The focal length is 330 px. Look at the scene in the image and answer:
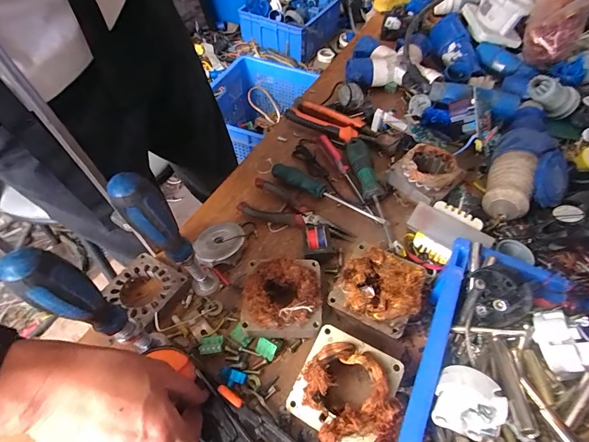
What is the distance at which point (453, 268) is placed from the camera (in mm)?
310

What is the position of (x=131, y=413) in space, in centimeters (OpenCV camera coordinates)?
(-10.7, 12.7, 22.8)

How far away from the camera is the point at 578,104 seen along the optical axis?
1.598 feet

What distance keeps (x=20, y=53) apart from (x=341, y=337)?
0.45 meters

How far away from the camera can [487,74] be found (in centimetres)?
58.3

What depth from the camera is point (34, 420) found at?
218 mm

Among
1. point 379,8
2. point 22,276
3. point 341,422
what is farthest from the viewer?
point 379,8

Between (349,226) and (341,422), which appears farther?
(349,226)

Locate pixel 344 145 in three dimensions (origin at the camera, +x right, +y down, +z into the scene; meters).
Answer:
(0.081, -0.120, 0.523)

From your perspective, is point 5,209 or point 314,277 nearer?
point 314,277

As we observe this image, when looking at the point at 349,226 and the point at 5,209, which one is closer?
the point at 349,226

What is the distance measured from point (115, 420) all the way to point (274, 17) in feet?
6.57

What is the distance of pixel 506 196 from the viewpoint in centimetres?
37.3

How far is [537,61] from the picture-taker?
571 millimetres

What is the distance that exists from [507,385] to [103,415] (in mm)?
283

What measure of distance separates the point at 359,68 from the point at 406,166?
0.815 ft

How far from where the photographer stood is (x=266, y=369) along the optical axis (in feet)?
1.11

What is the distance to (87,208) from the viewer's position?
0.50m

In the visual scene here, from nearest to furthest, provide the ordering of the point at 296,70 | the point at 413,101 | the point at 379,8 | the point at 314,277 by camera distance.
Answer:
the point at 314,277
the point at 413,101
the point at 379,8
the point at 296,70

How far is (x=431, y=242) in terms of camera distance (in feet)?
1.20

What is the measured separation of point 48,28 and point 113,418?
0.41m

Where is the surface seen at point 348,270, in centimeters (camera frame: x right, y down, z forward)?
(5.8, 5.2, 34.7)

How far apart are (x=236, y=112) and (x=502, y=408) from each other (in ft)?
4.67
